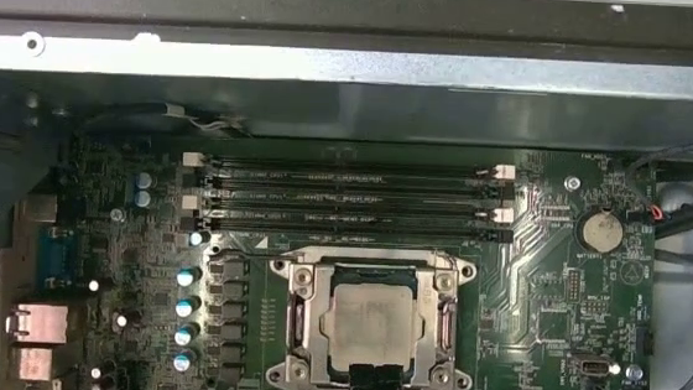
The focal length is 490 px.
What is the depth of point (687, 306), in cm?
26.2
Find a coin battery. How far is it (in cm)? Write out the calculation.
Location: (597, 228)
Edges: (579, 232), (624, 232)
Size in the image = 624 - 579 = 45 px
Real size ≈ 2.2 cm
Depth = focal length × real size / size in the image = 490 × 2.2 / 45 = 24.0 cm
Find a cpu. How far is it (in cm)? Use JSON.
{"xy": [369, 321], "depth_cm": 23.7}
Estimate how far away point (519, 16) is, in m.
0.10
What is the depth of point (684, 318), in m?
0.26
